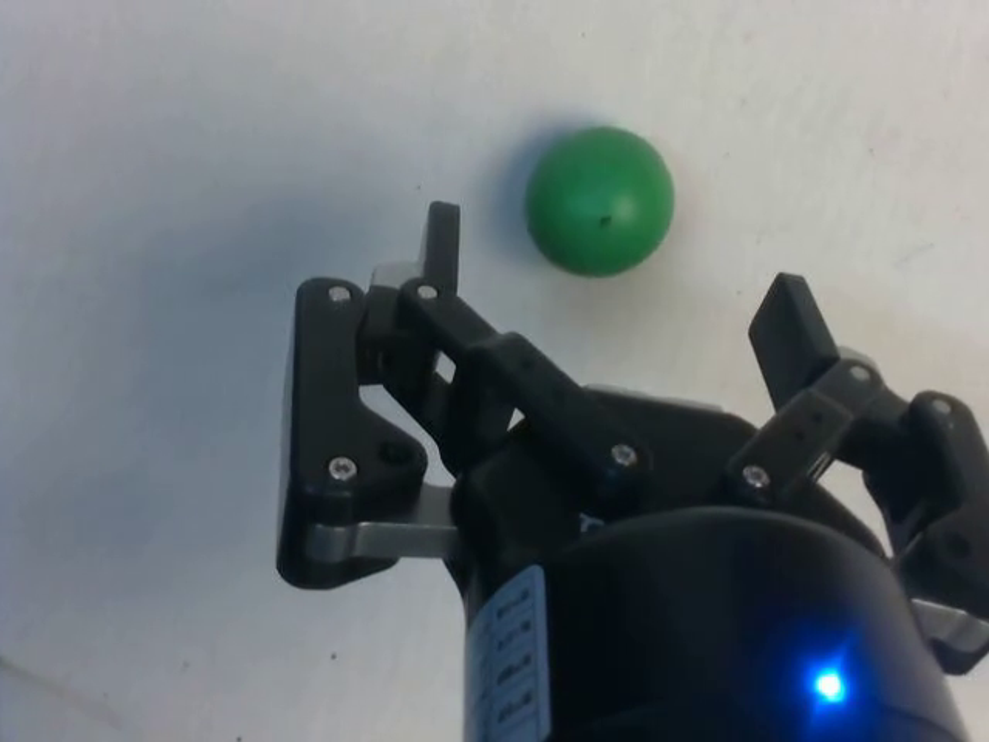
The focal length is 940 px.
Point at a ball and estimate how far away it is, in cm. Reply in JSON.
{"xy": [598, 200], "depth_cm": 25.8}
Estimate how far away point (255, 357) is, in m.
0.338
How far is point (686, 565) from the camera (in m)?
0.119
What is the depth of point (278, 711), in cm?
46.3
